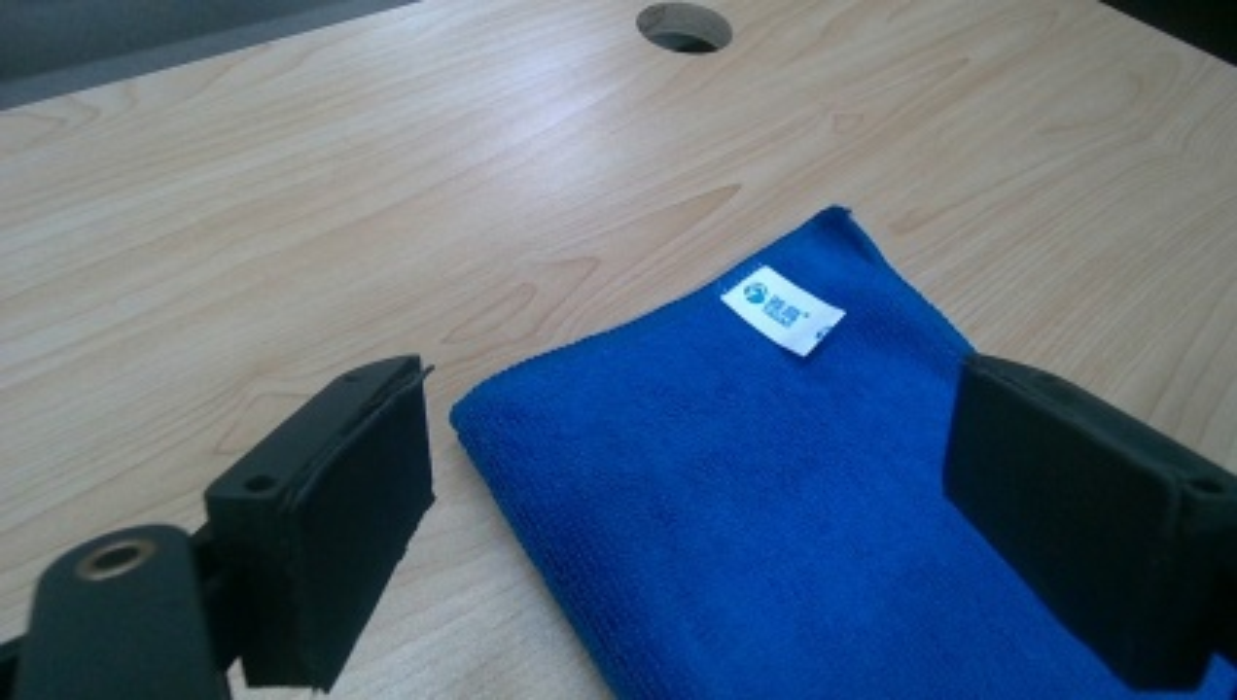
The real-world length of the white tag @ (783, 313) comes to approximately 32 mm.
